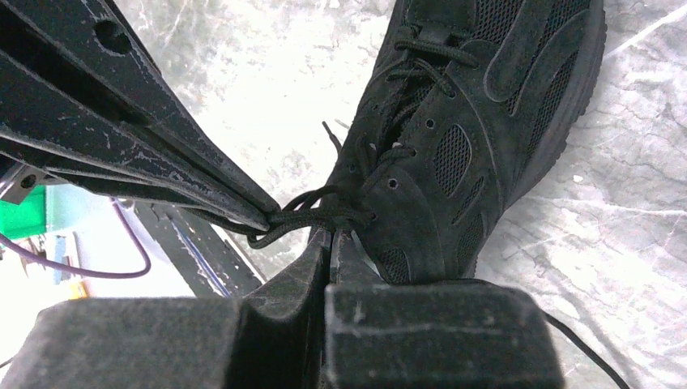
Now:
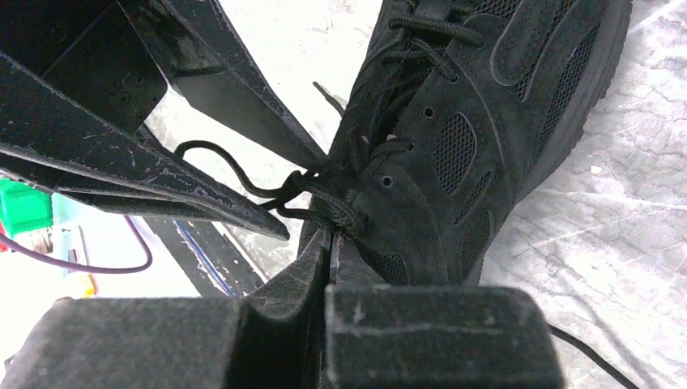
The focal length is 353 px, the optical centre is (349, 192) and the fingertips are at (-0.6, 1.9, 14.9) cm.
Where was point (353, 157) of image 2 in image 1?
[362, 162]
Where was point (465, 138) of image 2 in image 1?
[461, 146]
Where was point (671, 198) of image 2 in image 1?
[643, 204]
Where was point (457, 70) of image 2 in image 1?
[455, 88]
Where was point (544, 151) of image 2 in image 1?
[531, 160]
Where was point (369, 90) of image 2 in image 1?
[376, 103]
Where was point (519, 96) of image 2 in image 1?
[509, 111]
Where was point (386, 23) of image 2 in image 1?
[392, 44]
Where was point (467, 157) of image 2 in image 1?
[463, 164]
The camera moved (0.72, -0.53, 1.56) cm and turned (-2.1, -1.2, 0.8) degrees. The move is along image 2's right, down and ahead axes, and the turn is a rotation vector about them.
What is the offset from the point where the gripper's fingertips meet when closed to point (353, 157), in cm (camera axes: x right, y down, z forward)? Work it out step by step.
Same point in image 1: (362, 162)
Lens distortion: small
Corrected for the turn = (362, 162) rotated by (2.1, 1.2, -0.8) degrees = (369, 149)
Disparity in x = 369 - 353 = 16 px
Pixels from centre = 369 - 349 = 20 px
Depth = (focal length * move right - pixels from centre * move ahead) / disparity = (353 * 0.72 - 20 * 1.56) / 16 = (254.16 - 31.2) / 16 = 222.96 / 16 = 13.9 cm
Right of the camera = (x - centre x) * depth / focal length = (353 - 349) * 13.9 / 353 = 0.2 cm
Down from the camera = (y - centre y) * depth / focal length = (157 - 192) * 13.9 / 353 = -1.4 cm
From the fingertips = (right, down, depth) - fingertips = (0.2, -1.4, 13.9) - (-0.6, 1.9, 14.9) = (0.8, -3.3, -1.0) cm
Between the fingers? no
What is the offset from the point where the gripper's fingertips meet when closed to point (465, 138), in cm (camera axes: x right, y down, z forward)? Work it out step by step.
Same point in image 1: (461, 146)
Lens distortion: small
Corrected for the turn = (461, 146) rotated by (2.1, 1.2, -0.8) degrees = (469, 131)
Disparity in y = 131 - 138 = -7 px, too small to triangulate
Depth by eye: about 13.5 cm
Right of the camera = (x - centre x) * depth / focal length = (465 - 349) * 13.5 / 353 = 4.4 cm
Down from the camera = (y - centre y) * depth / focal length = (138 - 192) * 13.5 / 353 = -2.1 cm
From the fingertips = (right, down, depth) - fingertips = (4.4, -2.1, 13.5) - (-0.6, 1.9, 14.9) = (5.0, -4.0, -1.4) cm
Between the fingers? no
